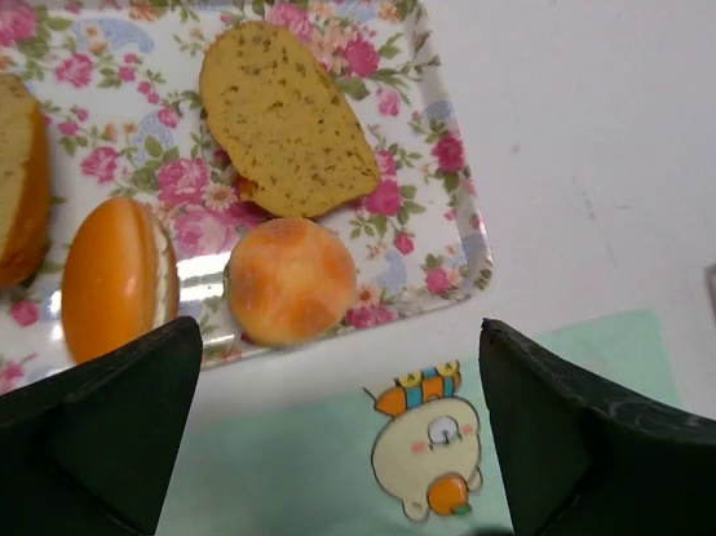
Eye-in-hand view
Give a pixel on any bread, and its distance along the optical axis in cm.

<114, 280>, 21 centimetres

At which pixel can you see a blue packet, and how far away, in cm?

not found

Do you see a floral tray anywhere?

yes

